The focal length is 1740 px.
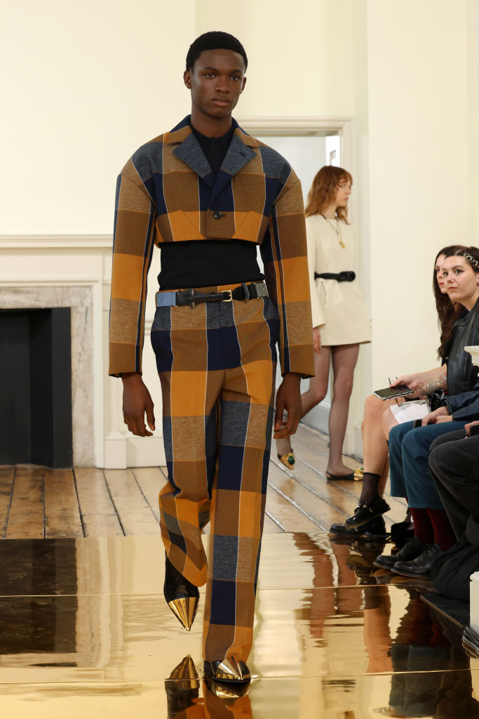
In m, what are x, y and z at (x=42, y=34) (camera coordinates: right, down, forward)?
(-1.09, -1.79, 9.55)

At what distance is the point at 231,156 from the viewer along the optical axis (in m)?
3.85

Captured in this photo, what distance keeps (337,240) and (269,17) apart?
83.6 inches

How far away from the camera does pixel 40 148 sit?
962 cm

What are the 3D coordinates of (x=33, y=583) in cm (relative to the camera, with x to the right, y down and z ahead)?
(-65, 71, 549)

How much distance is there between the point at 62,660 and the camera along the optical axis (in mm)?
4231

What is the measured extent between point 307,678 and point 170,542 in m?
0.45

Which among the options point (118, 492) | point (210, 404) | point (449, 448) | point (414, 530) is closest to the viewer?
point (210, 404)

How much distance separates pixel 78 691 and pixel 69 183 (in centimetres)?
607

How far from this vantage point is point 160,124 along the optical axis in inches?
384

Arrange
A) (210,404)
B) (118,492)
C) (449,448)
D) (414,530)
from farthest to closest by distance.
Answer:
(118,492), (414,530), (449,448), (210,404)

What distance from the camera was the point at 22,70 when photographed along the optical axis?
9538 millimetres

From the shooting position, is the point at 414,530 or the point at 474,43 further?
the point at 474,43

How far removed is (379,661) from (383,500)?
2267mm

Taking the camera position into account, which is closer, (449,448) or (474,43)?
(449,448)

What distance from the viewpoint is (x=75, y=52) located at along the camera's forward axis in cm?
959

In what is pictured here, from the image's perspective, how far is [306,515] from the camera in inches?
291

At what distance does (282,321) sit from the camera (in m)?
4.04

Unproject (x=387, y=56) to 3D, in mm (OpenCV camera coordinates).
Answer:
(827, -1692, 9701)

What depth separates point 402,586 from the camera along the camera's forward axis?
5.41 metres

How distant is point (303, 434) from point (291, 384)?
8.26 m

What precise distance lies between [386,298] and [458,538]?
4722mm

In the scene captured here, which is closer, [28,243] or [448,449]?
[448,449]
